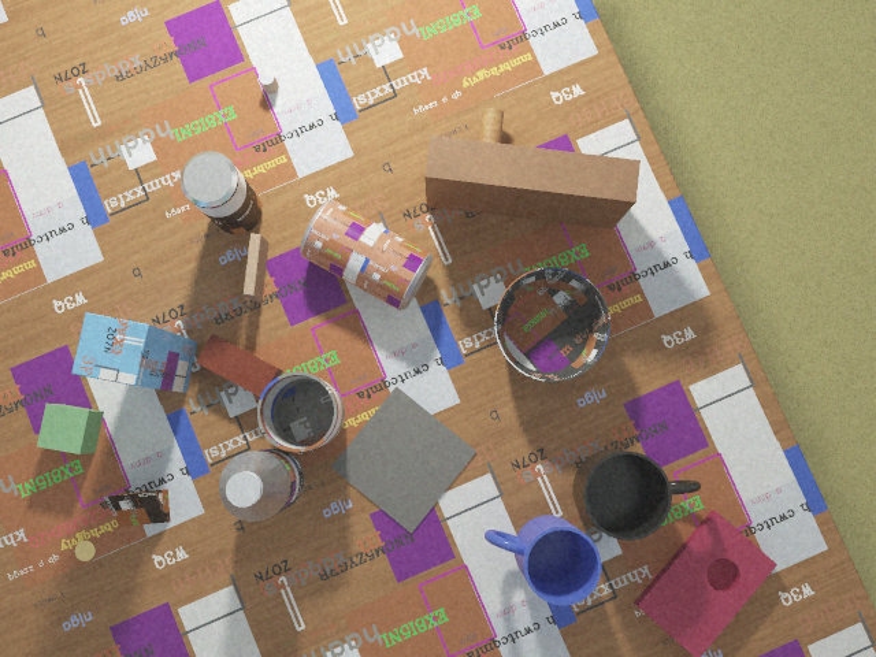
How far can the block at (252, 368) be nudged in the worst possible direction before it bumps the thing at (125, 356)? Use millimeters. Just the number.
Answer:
10
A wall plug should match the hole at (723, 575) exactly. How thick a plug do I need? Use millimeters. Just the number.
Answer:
34
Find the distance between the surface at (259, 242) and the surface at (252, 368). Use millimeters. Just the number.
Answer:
127
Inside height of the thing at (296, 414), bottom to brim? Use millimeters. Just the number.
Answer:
89
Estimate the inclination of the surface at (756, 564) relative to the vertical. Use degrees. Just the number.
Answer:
90
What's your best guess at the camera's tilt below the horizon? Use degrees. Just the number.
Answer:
84
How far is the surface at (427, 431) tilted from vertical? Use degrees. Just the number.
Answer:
90
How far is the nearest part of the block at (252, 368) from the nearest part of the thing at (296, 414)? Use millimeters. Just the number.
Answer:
9
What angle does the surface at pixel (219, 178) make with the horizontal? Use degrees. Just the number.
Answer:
0
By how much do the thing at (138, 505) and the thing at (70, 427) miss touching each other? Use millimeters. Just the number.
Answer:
48
